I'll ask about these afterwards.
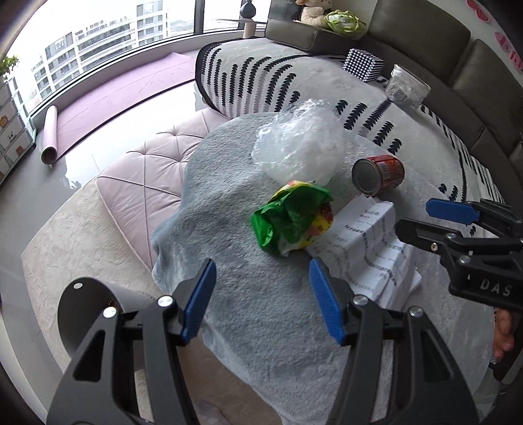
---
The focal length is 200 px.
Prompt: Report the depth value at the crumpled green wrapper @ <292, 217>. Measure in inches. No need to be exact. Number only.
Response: 8

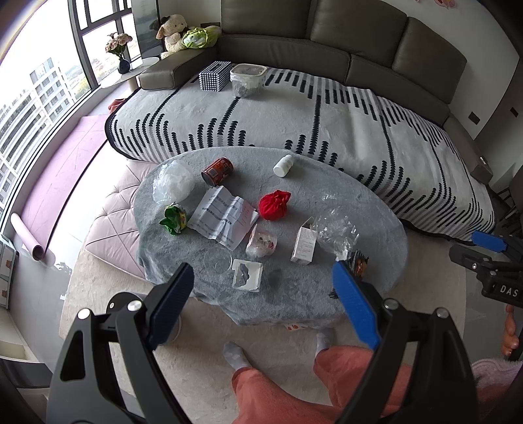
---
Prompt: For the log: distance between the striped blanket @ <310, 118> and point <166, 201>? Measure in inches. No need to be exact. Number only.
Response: 27

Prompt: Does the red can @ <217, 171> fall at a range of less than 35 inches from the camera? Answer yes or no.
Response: yes

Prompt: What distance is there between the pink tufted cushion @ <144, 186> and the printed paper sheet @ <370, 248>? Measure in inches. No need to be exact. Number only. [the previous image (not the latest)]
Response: 27

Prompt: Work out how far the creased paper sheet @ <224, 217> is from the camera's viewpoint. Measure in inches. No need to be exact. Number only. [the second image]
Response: 23

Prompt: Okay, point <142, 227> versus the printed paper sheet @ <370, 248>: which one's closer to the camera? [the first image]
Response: printed paper sheet @ <370, 248>

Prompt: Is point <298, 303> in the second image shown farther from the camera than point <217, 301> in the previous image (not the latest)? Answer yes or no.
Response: yes

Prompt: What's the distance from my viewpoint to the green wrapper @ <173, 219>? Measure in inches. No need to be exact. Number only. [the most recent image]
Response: 20

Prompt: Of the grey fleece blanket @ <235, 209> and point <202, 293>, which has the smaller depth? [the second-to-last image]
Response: point <202, 293>

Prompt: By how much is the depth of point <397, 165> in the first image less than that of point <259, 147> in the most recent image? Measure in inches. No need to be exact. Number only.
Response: 17

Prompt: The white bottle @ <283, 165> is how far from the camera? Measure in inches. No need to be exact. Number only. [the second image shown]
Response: 25

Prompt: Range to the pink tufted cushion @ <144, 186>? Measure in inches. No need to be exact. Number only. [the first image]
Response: 24

